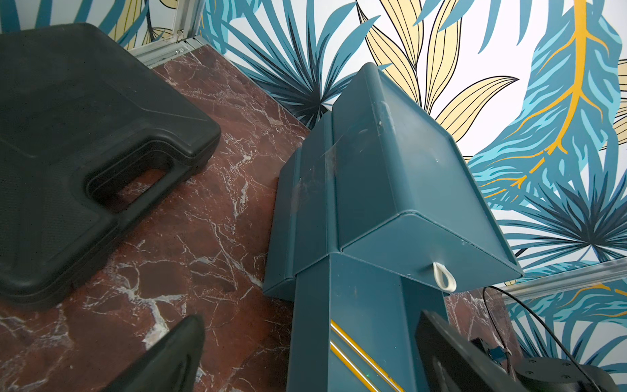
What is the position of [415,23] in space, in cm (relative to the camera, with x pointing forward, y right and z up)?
(41.5, 18.6, 29.5)

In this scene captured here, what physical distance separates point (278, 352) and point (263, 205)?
188mm

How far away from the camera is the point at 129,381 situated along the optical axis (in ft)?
0.198

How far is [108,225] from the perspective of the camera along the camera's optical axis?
0.597ft

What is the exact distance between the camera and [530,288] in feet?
2.480

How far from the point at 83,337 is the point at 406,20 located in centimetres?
59.4

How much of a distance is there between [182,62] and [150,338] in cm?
41.0

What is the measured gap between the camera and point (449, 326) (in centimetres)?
8.4

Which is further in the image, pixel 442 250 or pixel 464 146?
pixel 464 146

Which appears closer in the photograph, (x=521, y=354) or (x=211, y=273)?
(x=211, y=273)

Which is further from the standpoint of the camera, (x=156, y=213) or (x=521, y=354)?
(x=521, y=354)

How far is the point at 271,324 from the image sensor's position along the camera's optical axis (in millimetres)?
283

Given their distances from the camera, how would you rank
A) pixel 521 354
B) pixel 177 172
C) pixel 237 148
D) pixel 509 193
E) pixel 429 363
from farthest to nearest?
1. pixel 521 354
2. pixel 509 193
3. pixel 237 148
4. pixel 177 172
5. pixel 429 363

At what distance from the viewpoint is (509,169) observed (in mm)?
549

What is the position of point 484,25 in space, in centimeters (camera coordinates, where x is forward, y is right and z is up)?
(39.9, 30.1, 28.1)

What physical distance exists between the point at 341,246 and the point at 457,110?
1.536 feet

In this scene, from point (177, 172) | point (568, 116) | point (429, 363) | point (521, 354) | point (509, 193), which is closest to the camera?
point (429, 363)

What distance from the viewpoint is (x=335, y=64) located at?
1.584 feet

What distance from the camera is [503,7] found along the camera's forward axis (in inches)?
14.99

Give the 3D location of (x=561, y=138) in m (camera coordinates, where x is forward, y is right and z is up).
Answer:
(0.485, 0.525, 0.114)

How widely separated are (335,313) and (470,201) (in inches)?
7.49

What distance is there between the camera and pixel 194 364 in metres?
0.089

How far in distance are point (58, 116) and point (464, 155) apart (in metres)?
0.684
